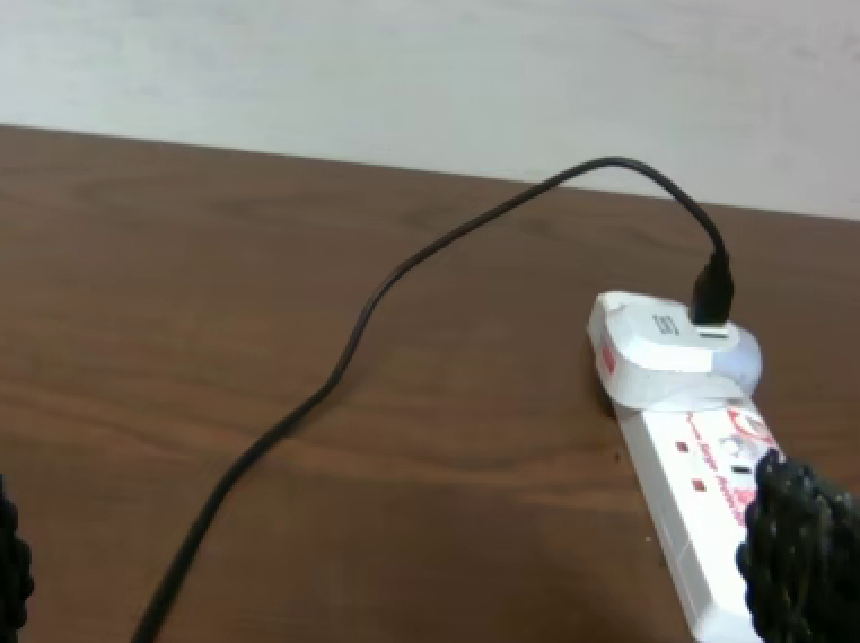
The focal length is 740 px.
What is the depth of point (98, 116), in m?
0.612
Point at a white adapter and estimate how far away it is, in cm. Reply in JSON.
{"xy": [678, 366], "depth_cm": 32.4}
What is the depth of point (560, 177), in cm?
60.1
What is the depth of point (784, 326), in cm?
46.1
